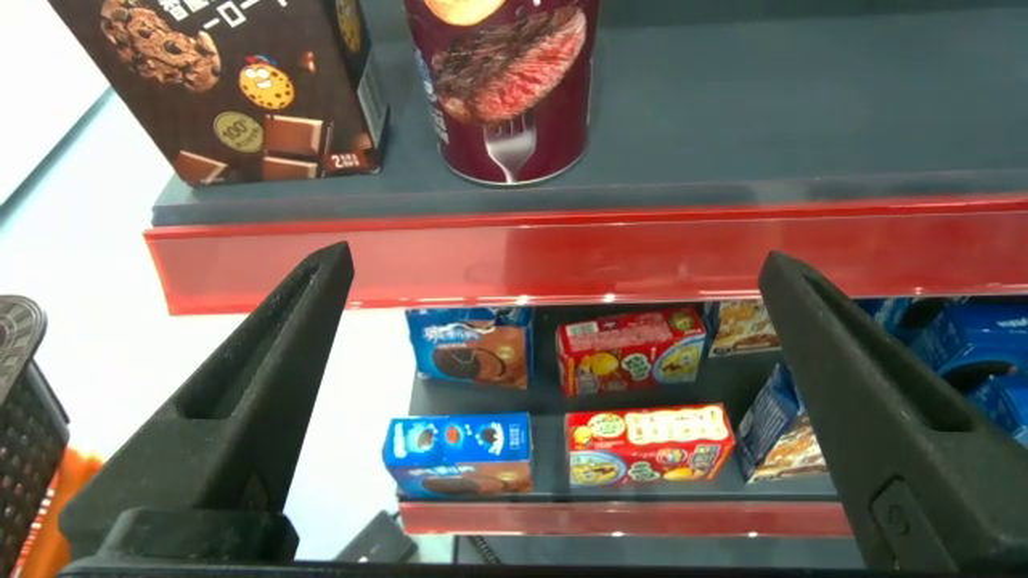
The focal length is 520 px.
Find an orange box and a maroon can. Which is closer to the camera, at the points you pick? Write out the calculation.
Orange box: pixel (636, 447), depth ≈ 47.7 cm
Maroon can: pixel (505, 48), depth ≈ 17.1 cm
Depths: 17.1 < 47.7
Answer: maroon can
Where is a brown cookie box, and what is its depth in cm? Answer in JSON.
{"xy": [241, 74], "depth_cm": 18.7}
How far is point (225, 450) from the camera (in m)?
0.073
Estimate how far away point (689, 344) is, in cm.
54.5
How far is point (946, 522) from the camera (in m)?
0.069
